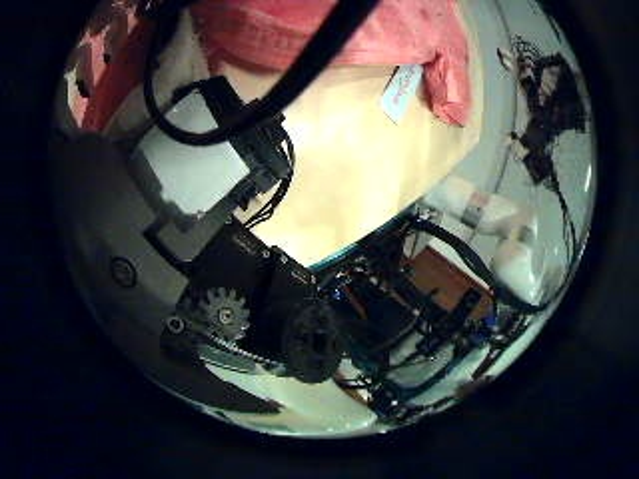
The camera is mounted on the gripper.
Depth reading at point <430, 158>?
Point <430, 158> has a depth from the camera of 22.4 centimeters.
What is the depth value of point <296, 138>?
Point <296, 138> is at a depth of 11.5 centimeters.
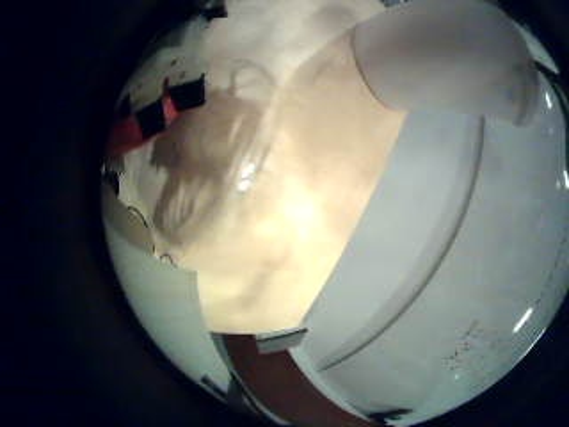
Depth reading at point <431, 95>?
Point <431, 95> has a depth from the camera of 11.6 centimeters.
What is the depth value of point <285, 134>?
Point <285, 134> is at a depth of 12.2 centimeters.
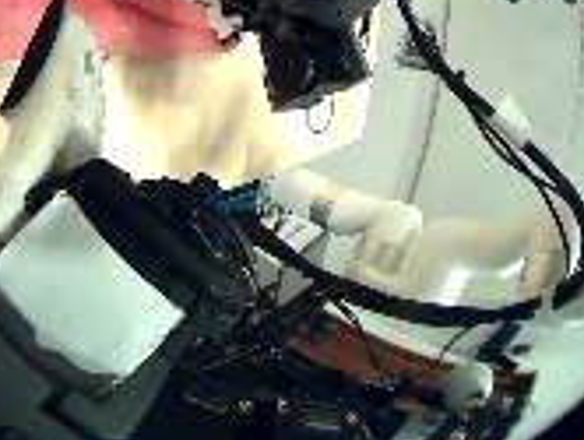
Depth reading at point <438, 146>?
Point <438, 146> has a depth from the camera of 114.6 centimeters.
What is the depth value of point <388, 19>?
Point <388, 19> is at a depth of 96.2 centimeters.
